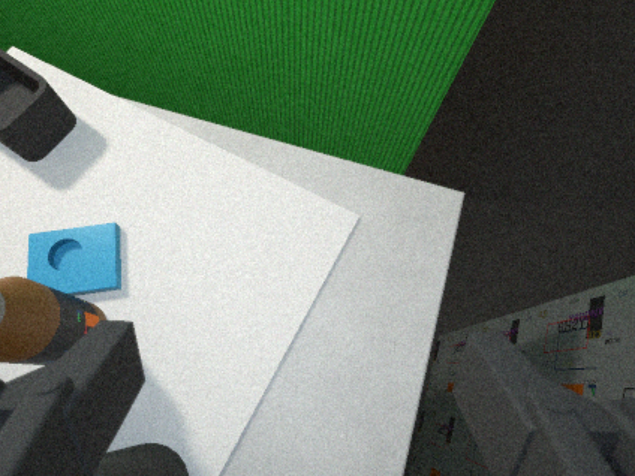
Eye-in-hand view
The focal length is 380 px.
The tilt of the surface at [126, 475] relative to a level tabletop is 90°.
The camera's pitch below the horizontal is 68°.
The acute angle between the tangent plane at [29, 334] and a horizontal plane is 59°.
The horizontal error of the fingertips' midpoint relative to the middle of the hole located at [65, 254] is 21 cm.
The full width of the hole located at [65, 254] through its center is 3 cm.
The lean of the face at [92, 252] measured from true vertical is 90°.
